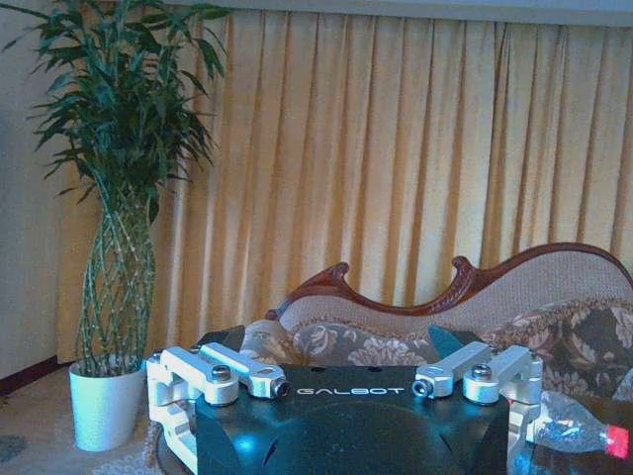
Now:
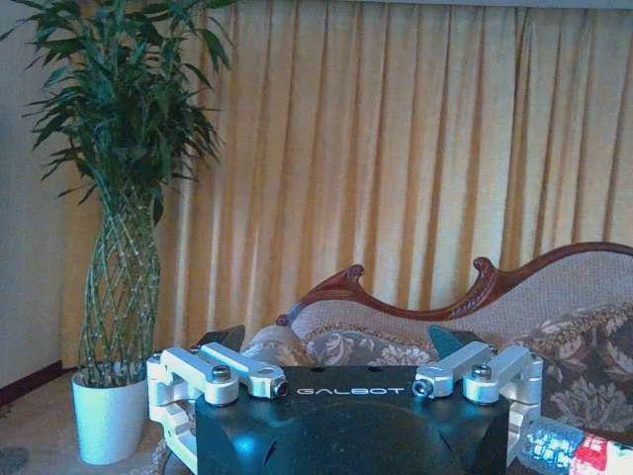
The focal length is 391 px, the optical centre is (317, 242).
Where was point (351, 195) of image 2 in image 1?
[339, 197]
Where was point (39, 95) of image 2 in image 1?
[42, 99]
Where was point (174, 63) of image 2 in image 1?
[171, 70]
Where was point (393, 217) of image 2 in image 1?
[378, 218]
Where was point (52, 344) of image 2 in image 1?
[49, 339]
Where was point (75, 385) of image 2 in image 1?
[72, 374]
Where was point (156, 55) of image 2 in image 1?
[154, 63]
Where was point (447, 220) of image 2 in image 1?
[430, 221]
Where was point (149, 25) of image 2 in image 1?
[148, 34]
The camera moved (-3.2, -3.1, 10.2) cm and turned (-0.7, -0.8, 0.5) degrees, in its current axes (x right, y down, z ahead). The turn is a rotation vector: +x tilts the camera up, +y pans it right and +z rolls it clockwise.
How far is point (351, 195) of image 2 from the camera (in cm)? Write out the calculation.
Same point in image 1: (339, 197)
Lens distortion: small
Without the rotation = (339, 197) rotated by (0.7, 0.8, -0.5) degrees = (344, 192)
Parallax in x = 344 − 351 = -7 px, too small to triangulate
Depth ≈ 226.5 cm
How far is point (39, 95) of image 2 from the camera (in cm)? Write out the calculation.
Same point in image 1: (42, 99)
Lens distortion: small
Without the rotation = (42, 99) rotated by (0.7, 0.8, -0.5) degrees = (48, 97)
Parallax in x = 48 − 39 = 9 px, too small to triangulate
Depth ≈ 210.2 cm
